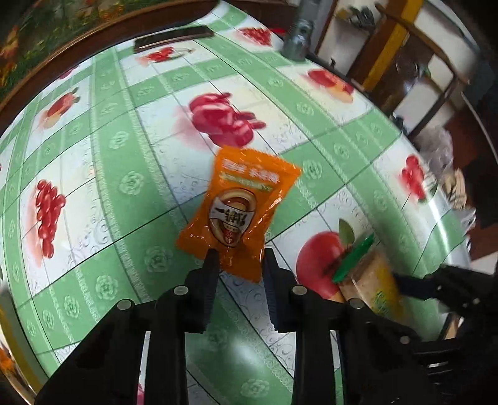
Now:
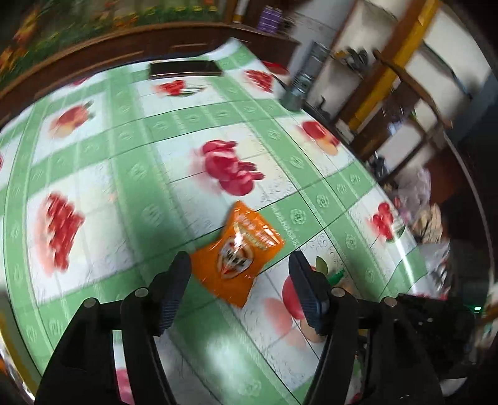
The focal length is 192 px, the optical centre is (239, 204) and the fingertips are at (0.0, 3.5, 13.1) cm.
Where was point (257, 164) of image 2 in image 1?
[256, 113]
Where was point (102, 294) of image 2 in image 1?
[83, 278]
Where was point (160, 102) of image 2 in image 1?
[145, 70]
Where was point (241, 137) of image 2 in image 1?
[237, 87]
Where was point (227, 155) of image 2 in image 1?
[219, 107]
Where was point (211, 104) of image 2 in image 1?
[200, 62]
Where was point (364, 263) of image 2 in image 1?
[396, 228]
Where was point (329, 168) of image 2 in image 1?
[345, 116]
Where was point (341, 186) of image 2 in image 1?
[362, 135]
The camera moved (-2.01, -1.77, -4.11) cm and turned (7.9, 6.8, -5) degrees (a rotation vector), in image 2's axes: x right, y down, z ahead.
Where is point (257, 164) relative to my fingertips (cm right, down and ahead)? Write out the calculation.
In image 1: (256, 113)
Lens distortion: too large to triangulate
Depth by eye ≈ 23.8 cm
Right of the camera = (x − centre x) × depth ÷ focal length = (257 − 239) × 23.8 ÷ 192 = 2.2 cm
Down from the camera = (y − centre y) × depth ÷ focal length = (164 − 204) × 23.8 ÷ 192 = -5.0 cm
From the fingertips = (right, down, depth) − fingertips = (2.2, -5.0, 23.8) − (0.0, 3.5, 13.1) = (2.2, -8.5, 10.7) cm
Between the fingers? no
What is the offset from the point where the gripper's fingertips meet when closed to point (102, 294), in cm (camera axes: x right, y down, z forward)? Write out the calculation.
In image 1: (83, 278)
Lens distortion: too large to triangulate
Depth by eye ≈ 12.4 cm
Right of the camera ≈ -12.1 cm
Down from the camera ≈ 8.0 cm
From the fingertips = (right, down, depth) − fingertips = (-12.1, 8.0, 12.4) − (0.0, 3.5, 13.1) = (-12.1, 4.5, -0.7) cm
Between the fingers? no
